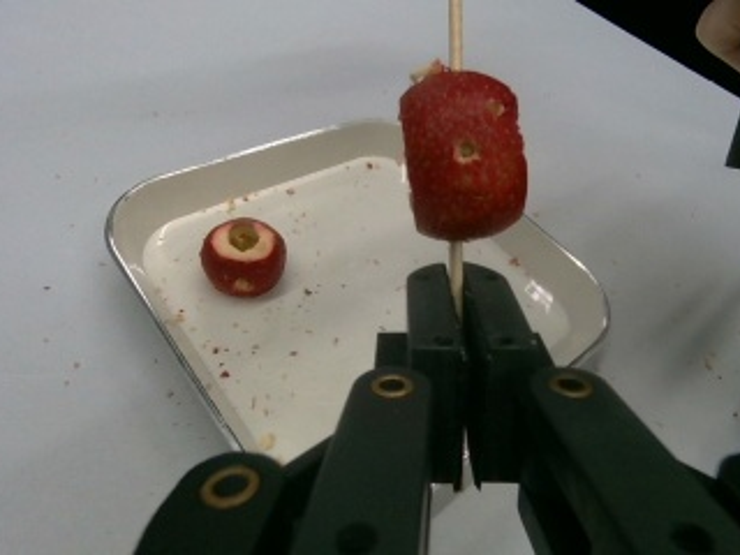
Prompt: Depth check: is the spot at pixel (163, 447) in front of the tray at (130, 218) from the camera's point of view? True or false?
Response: True.

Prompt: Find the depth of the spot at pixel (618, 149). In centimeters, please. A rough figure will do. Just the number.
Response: 31

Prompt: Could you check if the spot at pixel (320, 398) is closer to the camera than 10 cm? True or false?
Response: False.

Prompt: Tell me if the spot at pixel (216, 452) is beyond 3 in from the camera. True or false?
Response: True.

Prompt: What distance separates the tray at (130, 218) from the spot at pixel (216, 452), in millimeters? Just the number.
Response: 91

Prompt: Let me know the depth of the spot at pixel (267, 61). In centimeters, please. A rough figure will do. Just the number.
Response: 30

